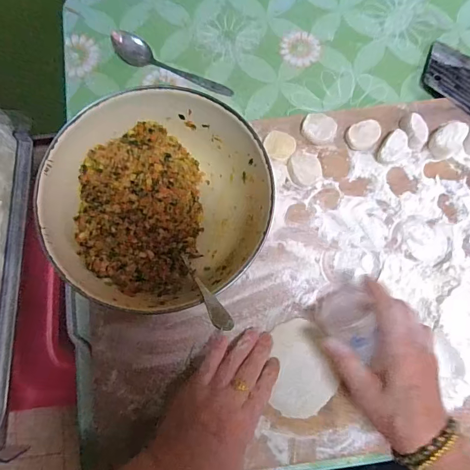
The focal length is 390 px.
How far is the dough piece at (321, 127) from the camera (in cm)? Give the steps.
Edge pixels: (300, 129), (337, 129)
Real size ≈ 4.1 cm
Size in pixels = 337 - 300 = 37 px
Depth = focal length × real size / size in pixels = 390 × 4.1 / 37 = 43.2 cm
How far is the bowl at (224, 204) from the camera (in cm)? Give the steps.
Edge pixels: (34, 199), (275, 199)
Real size ≈ 23.4 cm
Size in pixels = 275 - 34 = 241 px
Depth = focal length × real size / size in pixels = 390 × 23.4 / 241 = 37.9 cm
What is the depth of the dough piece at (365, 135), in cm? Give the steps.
Edge pixels: (345, 134), (381, 134)
Real size ≈ 4.0 cm
Size in pixels = 381 - 345 = 36 px
Depth = focal length × real size / size in pixels = 390 × 4.0 / 36 = 43.3 cm
